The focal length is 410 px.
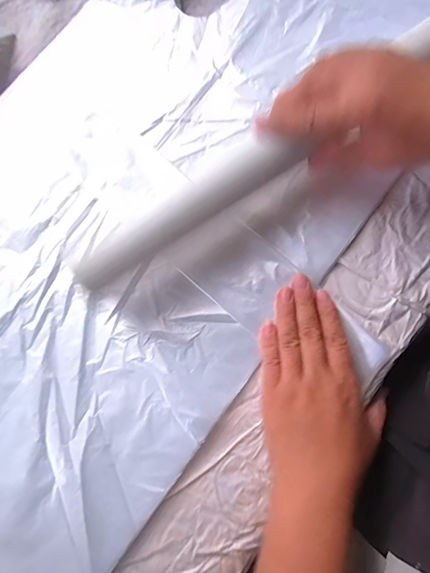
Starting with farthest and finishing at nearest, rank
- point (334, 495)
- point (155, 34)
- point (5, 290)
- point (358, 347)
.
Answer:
point (155, 34), point (5, 290), point (358, 347), point (334, 495)

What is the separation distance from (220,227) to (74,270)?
0.389 ft

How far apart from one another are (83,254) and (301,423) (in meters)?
0.209

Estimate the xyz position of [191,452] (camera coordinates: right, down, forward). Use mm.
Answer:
(-16, 118, 292)

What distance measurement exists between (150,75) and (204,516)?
354 millimetres

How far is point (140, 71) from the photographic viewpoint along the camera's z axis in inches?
14.32

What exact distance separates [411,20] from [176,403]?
37.0 cm

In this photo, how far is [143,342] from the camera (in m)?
0.316

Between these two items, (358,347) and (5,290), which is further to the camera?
(5,290)

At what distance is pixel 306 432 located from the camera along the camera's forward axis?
26.3 centimetres

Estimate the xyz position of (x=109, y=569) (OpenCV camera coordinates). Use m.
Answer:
(-0.071, 0.195, 0.287)

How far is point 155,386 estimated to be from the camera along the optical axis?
307 mm

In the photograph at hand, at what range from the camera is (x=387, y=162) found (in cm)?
27.6

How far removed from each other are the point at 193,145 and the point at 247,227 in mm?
86

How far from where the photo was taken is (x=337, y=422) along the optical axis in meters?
0.264

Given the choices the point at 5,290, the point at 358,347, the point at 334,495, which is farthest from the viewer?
the point at 5,290

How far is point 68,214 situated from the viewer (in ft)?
1.131

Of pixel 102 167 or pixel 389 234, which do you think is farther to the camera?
pixel 102 167

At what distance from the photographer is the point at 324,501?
244 mm

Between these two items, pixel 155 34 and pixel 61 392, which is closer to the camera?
pixel 61 392

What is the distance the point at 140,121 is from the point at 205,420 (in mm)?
246

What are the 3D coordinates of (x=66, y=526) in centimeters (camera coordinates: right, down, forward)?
(-10.3, 16.7, 29.4)

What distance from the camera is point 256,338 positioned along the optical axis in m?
0.308
